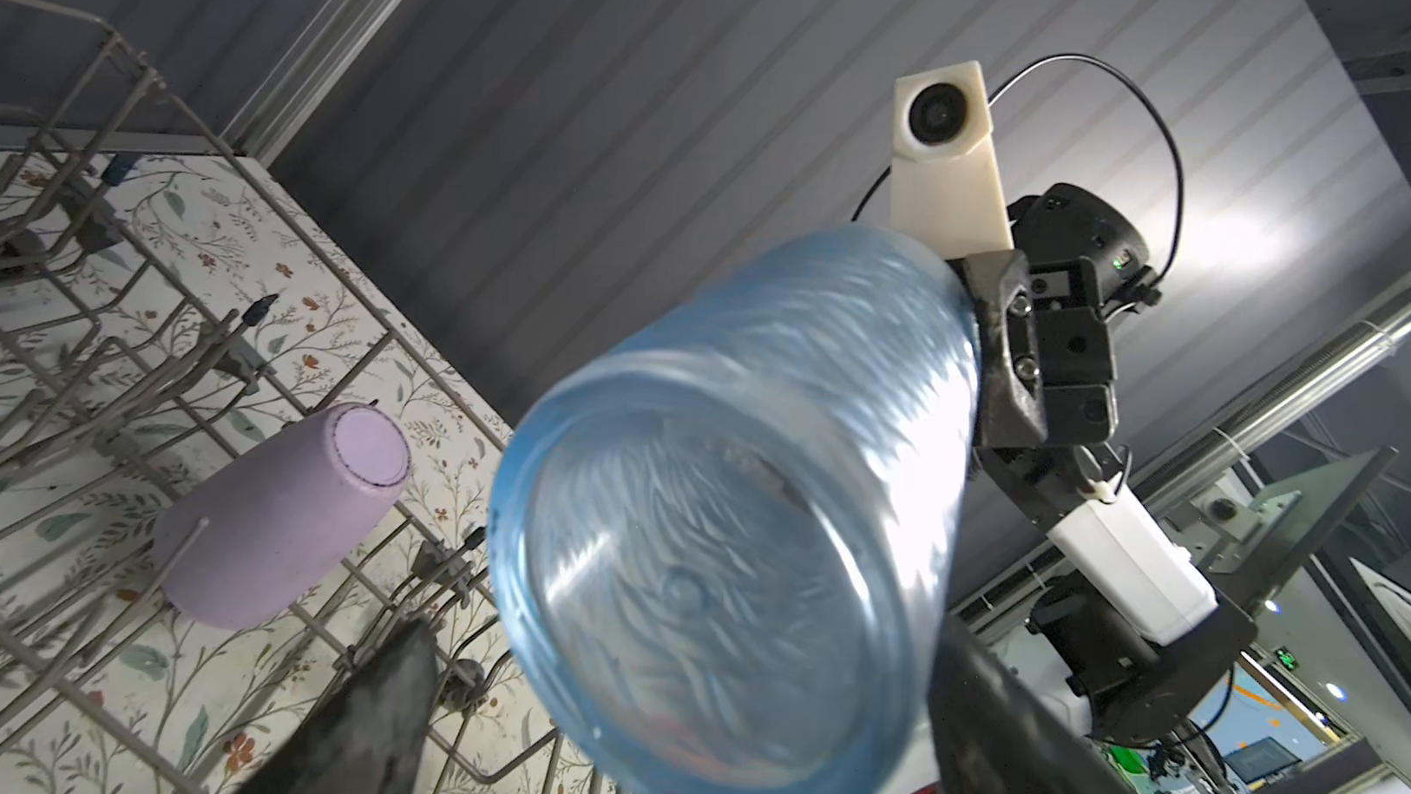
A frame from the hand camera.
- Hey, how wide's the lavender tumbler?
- 69 millimeters.
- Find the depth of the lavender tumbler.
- 276 millimeters.
